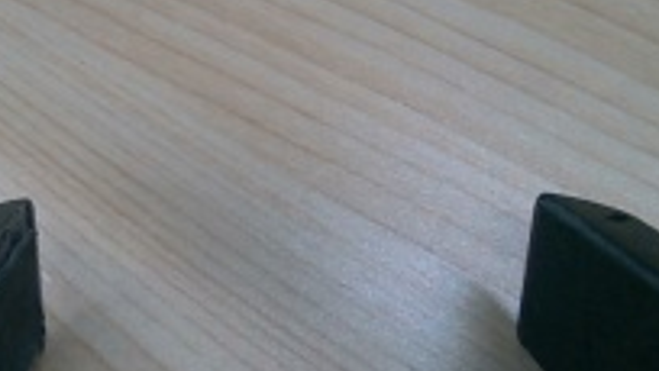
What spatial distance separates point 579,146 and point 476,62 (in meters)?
0.025

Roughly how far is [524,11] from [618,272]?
0.276 feet

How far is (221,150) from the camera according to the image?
0.126m

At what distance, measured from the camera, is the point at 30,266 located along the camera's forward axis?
8.3 centimetres

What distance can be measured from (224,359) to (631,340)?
0.058 m

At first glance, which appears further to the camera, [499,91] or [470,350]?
[499,91]

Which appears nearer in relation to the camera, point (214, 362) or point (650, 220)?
point (214, 362)

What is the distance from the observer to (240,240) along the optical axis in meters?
0.119

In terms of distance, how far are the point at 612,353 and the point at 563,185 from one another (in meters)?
0.056

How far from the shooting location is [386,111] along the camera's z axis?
13.5 cm

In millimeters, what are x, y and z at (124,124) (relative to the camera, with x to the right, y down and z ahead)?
(-38, -11, 125)

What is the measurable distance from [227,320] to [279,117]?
0.040 metres

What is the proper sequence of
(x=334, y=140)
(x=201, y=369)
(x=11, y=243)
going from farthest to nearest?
(x=334, y=140), (x=201, y=369), (x=11, y=243)

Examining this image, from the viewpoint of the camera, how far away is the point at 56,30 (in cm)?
13.2

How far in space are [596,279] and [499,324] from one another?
0.038 metres

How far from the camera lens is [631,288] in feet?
0.260

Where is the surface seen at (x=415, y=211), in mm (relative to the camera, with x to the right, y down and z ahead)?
(14, 5, 127)

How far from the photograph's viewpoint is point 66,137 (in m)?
0.122

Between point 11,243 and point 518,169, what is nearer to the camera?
point 11,243

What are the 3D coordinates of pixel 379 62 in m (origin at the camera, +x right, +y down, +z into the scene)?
(0.009, -0.024, 0.139)

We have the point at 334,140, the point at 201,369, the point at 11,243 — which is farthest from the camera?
the point at 334,140

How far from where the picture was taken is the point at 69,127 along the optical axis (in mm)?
123

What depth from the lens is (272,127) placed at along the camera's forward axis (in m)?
0.130
